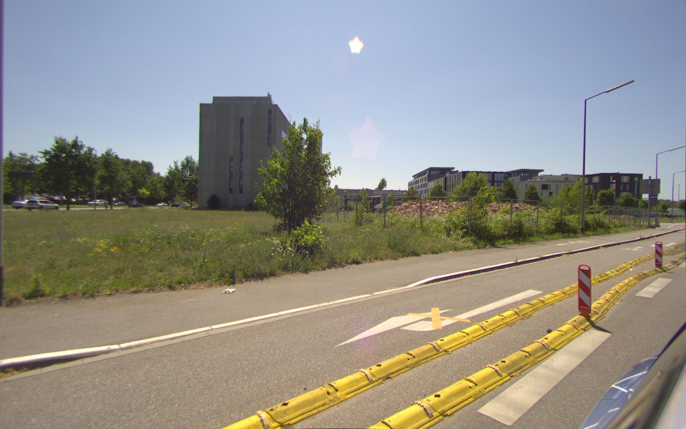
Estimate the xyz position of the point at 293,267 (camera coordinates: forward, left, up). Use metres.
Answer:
(8.08, 1.01, -1.24)

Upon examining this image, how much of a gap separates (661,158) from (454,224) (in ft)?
137

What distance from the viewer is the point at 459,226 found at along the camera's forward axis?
14.8m

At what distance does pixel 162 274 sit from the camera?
6.74 metres

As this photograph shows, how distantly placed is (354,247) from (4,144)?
24.5ft

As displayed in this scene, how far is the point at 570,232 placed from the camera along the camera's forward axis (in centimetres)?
2064

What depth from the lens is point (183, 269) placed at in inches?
286

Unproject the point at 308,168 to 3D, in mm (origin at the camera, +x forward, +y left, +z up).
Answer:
(16737, 1405, 1907)

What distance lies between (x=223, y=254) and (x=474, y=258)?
23.4 ft

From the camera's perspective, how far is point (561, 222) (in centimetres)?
2076

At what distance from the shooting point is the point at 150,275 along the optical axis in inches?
264

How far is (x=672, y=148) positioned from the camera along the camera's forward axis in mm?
40219

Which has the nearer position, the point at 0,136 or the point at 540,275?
the point at 0,136

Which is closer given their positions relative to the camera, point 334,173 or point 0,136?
point 0,136

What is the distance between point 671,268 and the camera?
966 cm

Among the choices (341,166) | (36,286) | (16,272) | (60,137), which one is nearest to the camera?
(36,286)

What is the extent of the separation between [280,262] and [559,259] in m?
9.01

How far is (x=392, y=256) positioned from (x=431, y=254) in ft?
5.16

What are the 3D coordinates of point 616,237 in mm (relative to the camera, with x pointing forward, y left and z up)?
(21467, -16835, -1555)

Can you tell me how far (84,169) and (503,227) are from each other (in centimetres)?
5741

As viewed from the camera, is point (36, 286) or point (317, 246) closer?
point (36, 286)

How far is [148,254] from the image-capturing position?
9074 millimetres

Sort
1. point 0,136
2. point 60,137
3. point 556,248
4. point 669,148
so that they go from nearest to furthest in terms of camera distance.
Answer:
point 0,136
point 556,248
point 669,148
point 60,137
